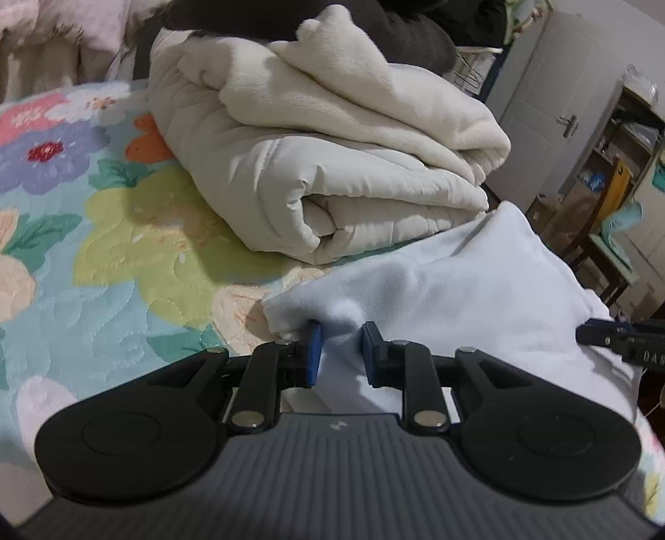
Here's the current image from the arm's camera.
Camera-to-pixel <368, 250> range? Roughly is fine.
About 9 inches from the camera.
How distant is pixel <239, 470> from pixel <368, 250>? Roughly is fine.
That's roughly 7 inches.
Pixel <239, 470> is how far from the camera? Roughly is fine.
The depth is 2 inches.
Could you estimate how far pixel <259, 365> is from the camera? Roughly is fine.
About 3 inches.
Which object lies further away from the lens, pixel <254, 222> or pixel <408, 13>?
Pixel <408, 13> is deeper.
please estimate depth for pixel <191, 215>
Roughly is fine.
I'd estimate 8 inches.
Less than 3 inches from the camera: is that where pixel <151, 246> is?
No
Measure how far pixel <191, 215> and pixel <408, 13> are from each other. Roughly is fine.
Around 10 inches, point to point.
